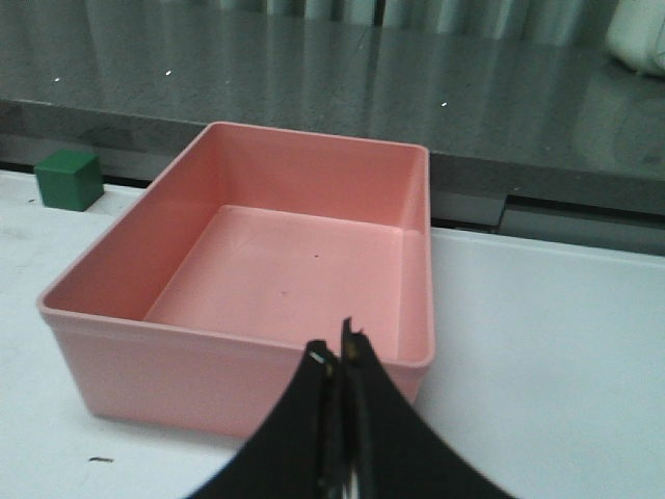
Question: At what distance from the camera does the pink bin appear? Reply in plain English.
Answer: 56.3 cm or so.

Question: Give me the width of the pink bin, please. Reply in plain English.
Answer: Something like 23.7 cm.

